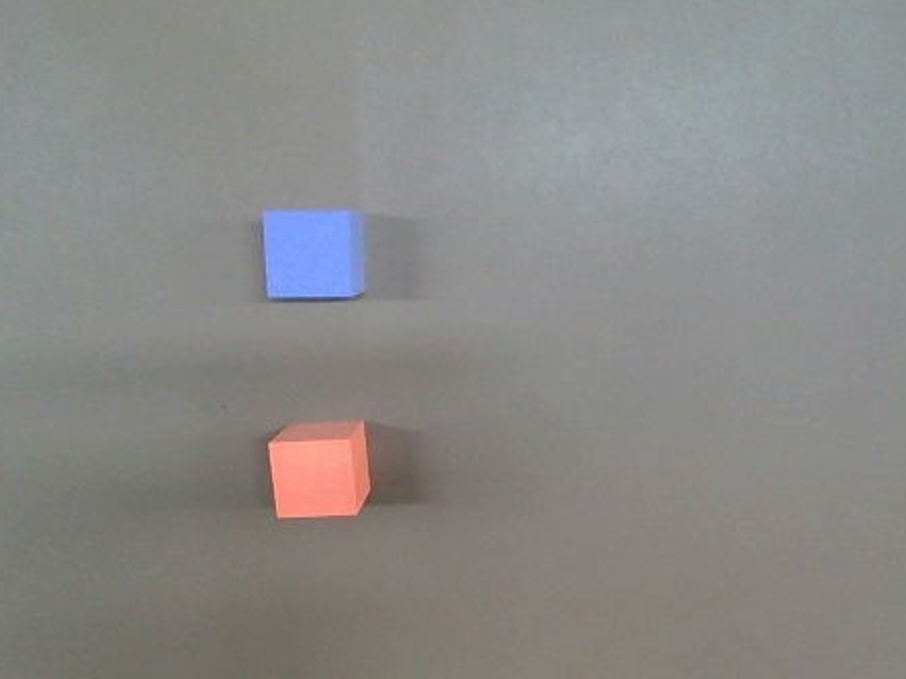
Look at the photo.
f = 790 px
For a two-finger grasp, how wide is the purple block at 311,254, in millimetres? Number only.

70

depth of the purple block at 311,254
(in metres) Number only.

0.560

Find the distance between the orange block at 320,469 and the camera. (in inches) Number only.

23.4

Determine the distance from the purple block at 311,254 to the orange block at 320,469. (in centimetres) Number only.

15.8

